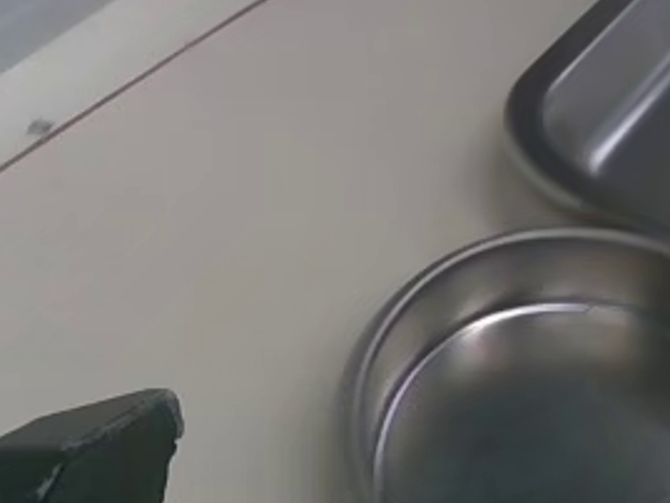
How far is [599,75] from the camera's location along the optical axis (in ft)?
0.978

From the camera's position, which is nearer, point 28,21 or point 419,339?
point 419,339

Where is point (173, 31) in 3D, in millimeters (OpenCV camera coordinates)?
(-58, -79, 369)

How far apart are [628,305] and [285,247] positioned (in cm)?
9.4

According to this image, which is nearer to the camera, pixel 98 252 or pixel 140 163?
pixel 98 252

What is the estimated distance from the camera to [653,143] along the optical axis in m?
0.296

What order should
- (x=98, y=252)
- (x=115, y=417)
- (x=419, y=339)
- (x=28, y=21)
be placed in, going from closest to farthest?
1. (x=115, y=417)
2. (x=419, y=339)
3. (x=98, y=252)
4. (x=28, y=21)

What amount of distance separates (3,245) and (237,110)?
8.5 cm

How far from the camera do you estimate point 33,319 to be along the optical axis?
264 millimetres

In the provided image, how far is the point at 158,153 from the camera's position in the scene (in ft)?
1.032

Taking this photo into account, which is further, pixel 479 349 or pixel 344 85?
pixel 344 85

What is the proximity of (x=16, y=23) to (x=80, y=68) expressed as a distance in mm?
26

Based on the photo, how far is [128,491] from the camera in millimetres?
88

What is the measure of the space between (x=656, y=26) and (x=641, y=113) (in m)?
0.036

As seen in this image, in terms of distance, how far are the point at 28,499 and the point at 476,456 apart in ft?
0.522

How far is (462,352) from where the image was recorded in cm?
23.8

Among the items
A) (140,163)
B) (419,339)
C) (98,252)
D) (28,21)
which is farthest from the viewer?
(28,21)

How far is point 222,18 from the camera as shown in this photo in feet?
1.220

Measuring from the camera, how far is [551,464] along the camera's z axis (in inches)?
8.44

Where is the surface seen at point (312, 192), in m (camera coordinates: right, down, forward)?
(-0.006, -0.017, 0.291)

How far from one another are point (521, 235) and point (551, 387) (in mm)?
38

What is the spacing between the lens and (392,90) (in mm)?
326

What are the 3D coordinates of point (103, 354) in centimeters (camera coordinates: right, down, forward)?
(-5.8, 2.6, 25.2)
